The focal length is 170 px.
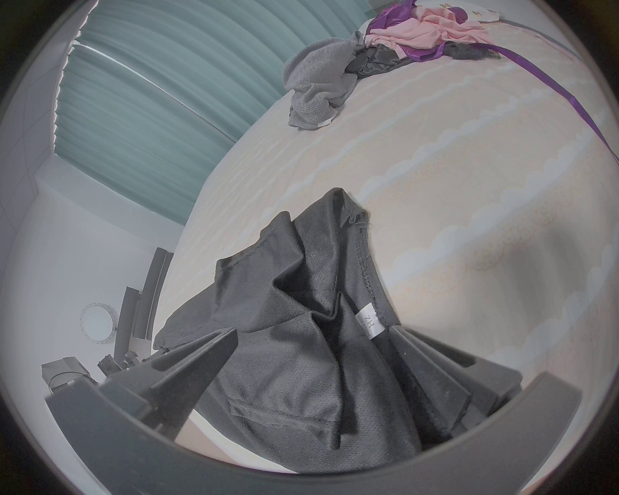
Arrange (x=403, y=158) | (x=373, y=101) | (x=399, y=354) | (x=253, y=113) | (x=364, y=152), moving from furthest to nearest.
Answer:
(x=253, y=113) > (x=373, y=101) > (x=364, y=152) > (x=403, y=158) > (x=399, y=354)

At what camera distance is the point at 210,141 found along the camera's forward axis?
1287mm

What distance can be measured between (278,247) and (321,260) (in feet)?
0.179

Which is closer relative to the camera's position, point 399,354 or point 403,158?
point 399,354

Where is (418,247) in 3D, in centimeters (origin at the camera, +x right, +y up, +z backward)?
(7.0, 0.0, -9.6)

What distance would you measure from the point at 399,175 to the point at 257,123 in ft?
3.480

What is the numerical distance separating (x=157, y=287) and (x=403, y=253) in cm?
259.6

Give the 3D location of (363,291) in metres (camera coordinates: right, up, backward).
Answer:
(0.036, -0.029, -0.107)

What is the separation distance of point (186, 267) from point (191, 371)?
0.545m

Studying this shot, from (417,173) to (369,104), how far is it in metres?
0.171

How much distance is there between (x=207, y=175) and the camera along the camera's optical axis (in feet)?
5.231

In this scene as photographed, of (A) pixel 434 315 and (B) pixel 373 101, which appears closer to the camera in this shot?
(A) pixel 434 315

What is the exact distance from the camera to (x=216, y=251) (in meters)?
0.312

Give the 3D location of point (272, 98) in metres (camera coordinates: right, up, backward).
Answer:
(-0.294, 1.206, -1.048)

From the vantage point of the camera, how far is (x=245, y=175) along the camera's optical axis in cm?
40.0

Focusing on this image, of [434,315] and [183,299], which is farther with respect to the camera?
[183,299]

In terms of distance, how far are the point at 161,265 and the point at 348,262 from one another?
261.9 centimetres

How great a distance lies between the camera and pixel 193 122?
1090mm

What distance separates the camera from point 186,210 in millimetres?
1972

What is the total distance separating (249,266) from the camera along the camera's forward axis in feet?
0.621

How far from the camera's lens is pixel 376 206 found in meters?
0.127

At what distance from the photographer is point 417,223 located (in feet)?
0.331

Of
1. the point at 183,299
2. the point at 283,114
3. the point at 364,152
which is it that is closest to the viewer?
the point at 364,152
